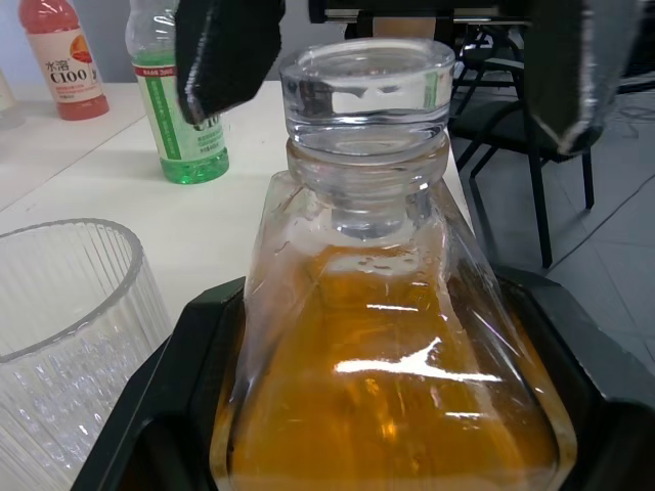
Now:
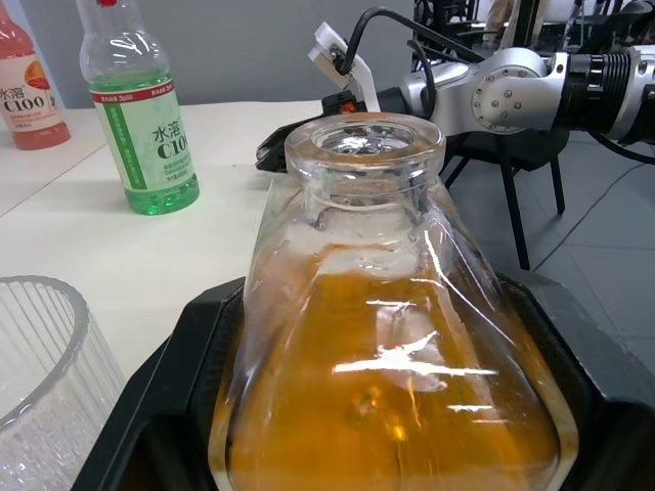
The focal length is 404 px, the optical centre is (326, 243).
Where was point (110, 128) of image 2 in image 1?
[149, 100]
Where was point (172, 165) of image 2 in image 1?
[205, 137]
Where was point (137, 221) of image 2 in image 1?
[171, 189]
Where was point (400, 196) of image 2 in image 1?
moved
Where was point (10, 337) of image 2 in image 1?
[74, 270]
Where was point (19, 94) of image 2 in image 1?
[65, 67]
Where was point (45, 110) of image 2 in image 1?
[87, 83]
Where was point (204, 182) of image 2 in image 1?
[233, 156]
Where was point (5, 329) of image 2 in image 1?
[70, 263]
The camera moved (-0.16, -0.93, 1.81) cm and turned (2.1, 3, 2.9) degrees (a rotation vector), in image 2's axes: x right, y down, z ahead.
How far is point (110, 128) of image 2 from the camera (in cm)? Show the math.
Match in image 1: (149, 100)
Lens distortion: small
With the camera's turn undone = (149, 100) rotated by (-2.1, -3, -2.9) degrees = (119, 123)
Disparity in x = 119 − 110 = 9 px, too small to triangulate
Depth ≈ 31.6 cm
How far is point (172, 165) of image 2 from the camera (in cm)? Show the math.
Match in image 1: (205, 137)
Lens distortion: small
With the camera's turn undone = (205, 137) rotated by (-2.1, -3, -2.9) degrees = (178, 158)
Disparity in y = 158 − 165 = -7 px, too small to triangulate
Depth ≈ 33.8 cm
